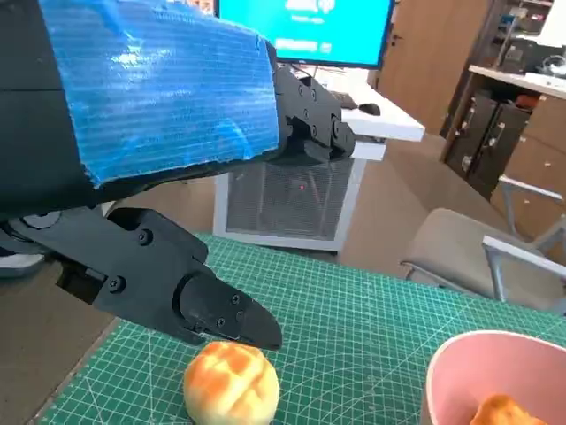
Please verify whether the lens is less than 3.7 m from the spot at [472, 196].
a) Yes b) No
a) Yes
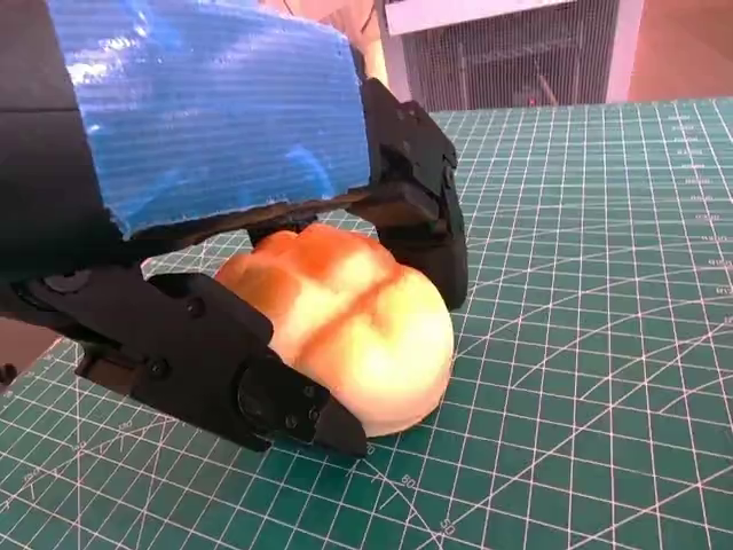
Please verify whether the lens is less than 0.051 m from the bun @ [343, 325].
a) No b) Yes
a) No
